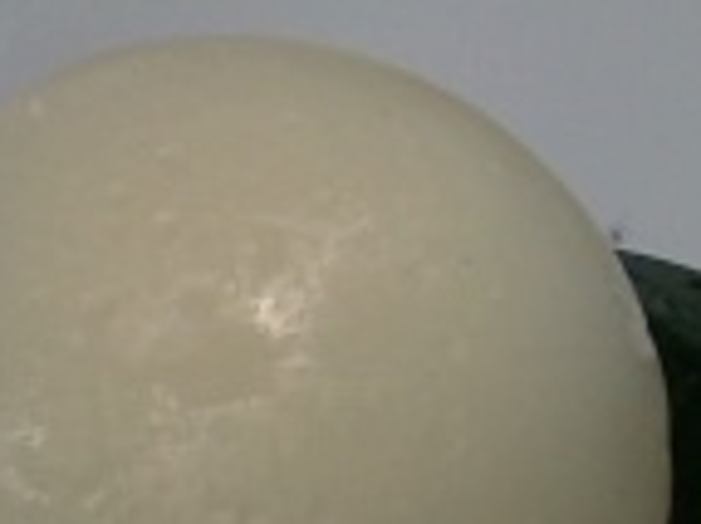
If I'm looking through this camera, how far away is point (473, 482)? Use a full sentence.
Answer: The distance between the lens and point (473, 482) is 2.9in.
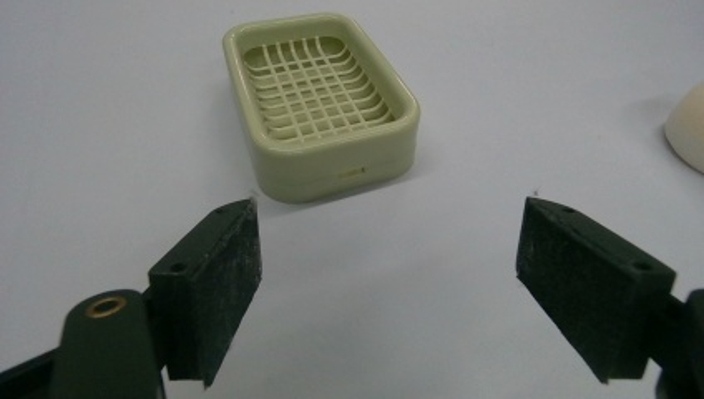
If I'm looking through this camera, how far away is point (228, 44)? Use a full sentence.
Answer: The distance between the lens and point (228, 44) is 8.2in.
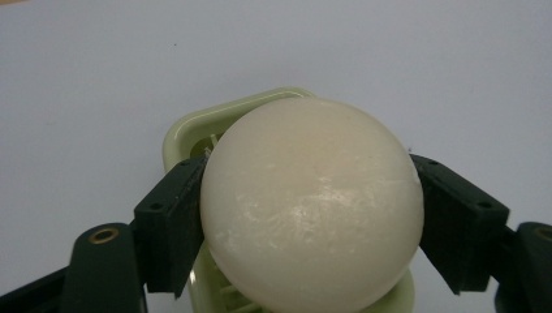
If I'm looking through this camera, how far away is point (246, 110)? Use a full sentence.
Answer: The distance between the lens and point (246, 110) is 5.9in.
